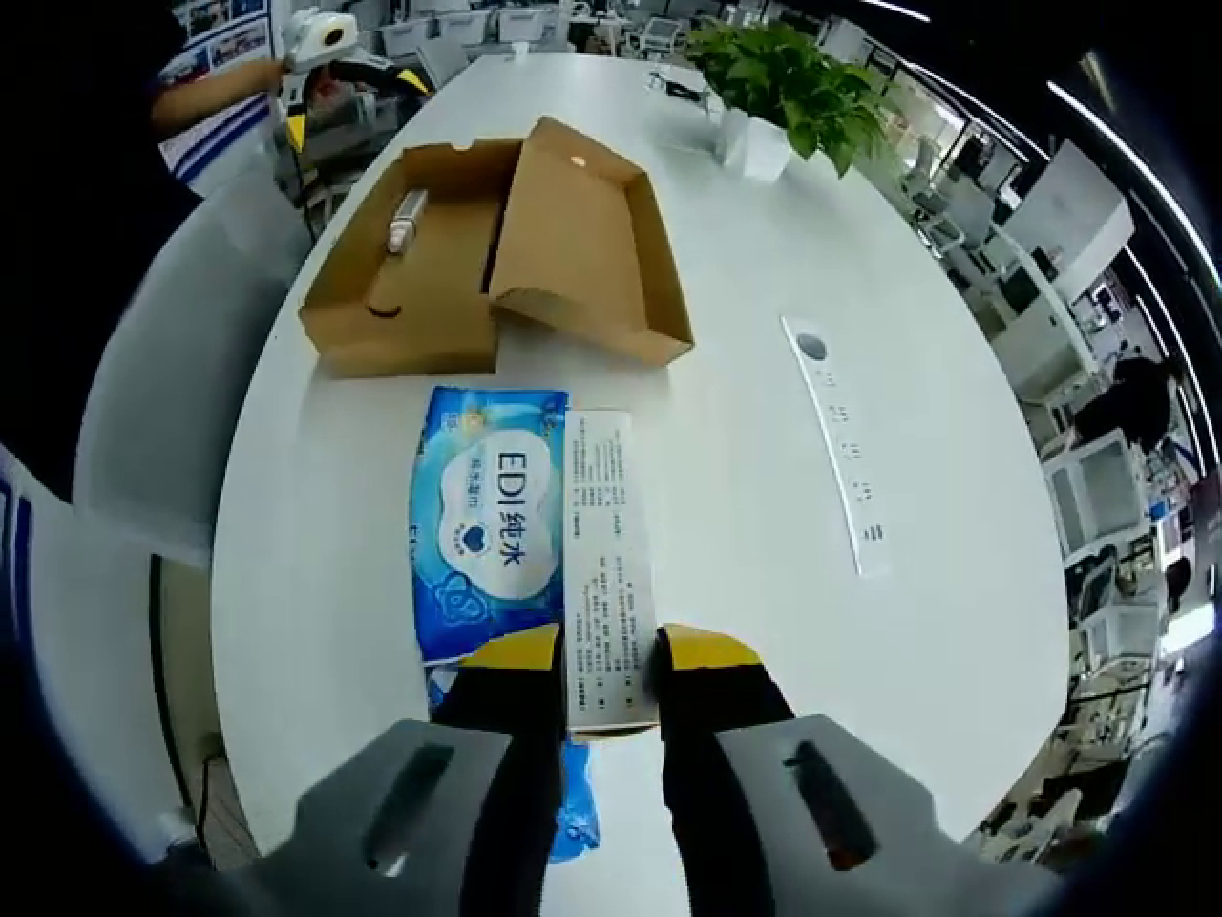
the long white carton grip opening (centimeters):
2.6
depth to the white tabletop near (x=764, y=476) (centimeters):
32.2
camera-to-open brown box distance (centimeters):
35.7
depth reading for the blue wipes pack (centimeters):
24.0
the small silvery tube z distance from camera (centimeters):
36.0
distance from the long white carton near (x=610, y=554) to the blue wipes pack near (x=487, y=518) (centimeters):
14.1
